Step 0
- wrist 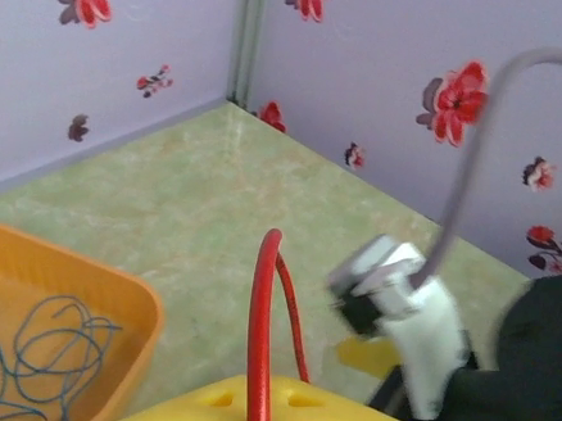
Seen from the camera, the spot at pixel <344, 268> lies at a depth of 24.3 centimeters.
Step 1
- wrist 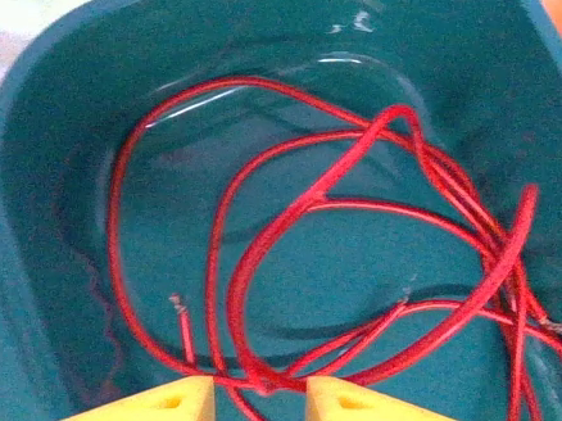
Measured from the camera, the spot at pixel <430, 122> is 20.0 centimeters away.
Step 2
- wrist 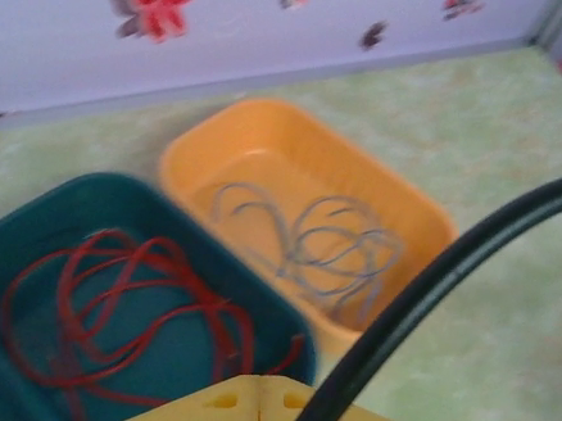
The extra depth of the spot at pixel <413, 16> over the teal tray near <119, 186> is 27.1 centimeters.
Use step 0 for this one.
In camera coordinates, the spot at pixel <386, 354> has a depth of 33.1 centimeters.
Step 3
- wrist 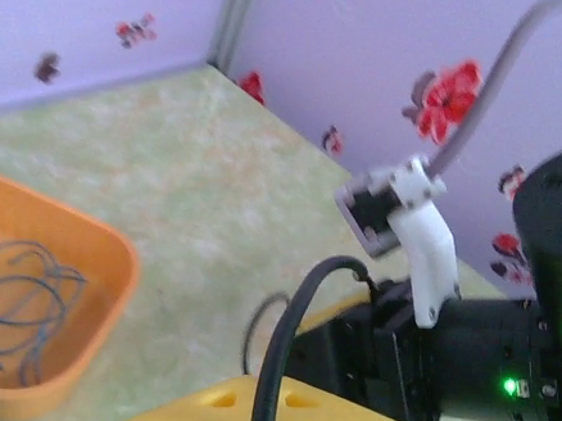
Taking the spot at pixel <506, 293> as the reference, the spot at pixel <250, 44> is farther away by 11.1 centimeters.
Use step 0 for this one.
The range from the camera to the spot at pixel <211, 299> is 52.7 centimeters.
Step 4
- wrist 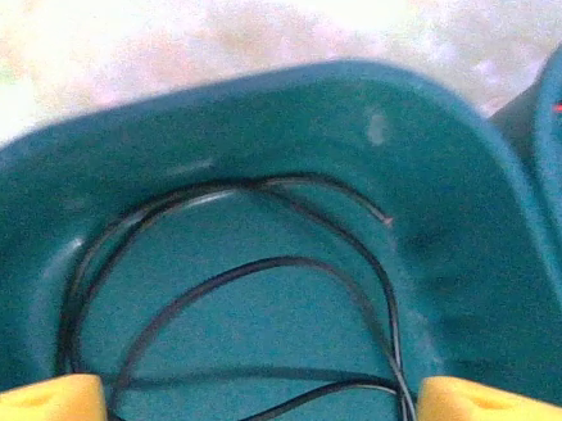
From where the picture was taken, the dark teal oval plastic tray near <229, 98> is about 12.7 centimeters away.
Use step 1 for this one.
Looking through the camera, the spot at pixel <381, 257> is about 19.5 centimeters away.
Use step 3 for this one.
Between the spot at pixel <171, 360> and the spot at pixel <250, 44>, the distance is 57.4 centimeters.
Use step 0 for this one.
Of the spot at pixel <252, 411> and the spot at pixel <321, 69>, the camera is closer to the spot at pixel <252, 411>.
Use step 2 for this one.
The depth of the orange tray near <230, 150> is 49.9 centimeters.
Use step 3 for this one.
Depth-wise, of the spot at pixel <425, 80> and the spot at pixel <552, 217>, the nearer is the spot at pixel <552, 217>.
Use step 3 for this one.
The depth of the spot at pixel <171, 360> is 42.2 centimeters.
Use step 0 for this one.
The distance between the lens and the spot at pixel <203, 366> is 46.6 centimeters.
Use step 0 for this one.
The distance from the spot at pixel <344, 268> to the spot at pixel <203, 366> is 27.2 centimeters.
